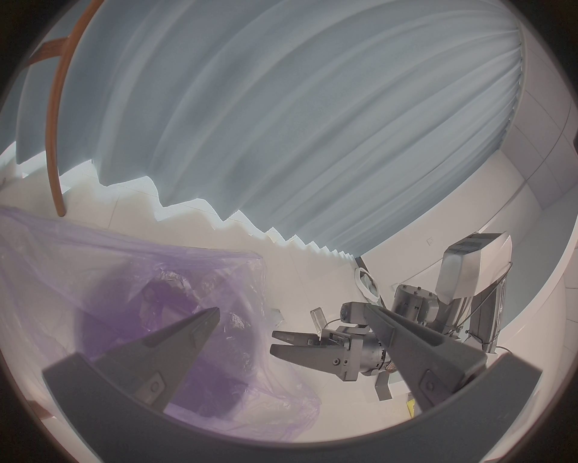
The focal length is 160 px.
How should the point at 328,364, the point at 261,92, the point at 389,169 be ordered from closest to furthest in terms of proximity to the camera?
1. the point at 328,364
2. the point at 261,92
3. the point at 389,169

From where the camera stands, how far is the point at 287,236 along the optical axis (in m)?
0.856

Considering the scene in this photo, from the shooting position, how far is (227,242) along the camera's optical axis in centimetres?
57.9

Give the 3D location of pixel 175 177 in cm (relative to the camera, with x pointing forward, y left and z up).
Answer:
(34.8, 29.9, 14.5)

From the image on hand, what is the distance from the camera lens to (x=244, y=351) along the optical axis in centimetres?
17.3

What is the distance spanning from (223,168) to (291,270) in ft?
1.883

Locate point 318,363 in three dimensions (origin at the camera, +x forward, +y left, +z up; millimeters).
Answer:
(119, -29, -125)

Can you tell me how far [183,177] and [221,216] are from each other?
0.232 m

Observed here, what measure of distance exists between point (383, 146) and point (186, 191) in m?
0.757

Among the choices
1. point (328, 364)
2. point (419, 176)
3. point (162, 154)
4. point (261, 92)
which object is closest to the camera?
point (328, 364)

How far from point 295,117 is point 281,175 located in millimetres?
239

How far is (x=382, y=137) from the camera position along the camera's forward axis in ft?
1.537

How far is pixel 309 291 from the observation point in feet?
2.657

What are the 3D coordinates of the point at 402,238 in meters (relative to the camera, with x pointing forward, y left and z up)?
(1.696, -1.438, -0.085)

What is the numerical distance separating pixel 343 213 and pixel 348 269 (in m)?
0.889

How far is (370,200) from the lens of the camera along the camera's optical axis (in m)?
0.852

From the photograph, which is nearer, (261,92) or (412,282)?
(261,92)

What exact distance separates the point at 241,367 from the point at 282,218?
23.22 inches

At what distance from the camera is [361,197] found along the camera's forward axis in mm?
810

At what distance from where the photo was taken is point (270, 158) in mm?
448

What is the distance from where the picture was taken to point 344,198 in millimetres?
716

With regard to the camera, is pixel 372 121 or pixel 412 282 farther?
pixel 412 282

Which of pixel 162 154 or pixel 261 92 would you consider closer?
pixel 261 92
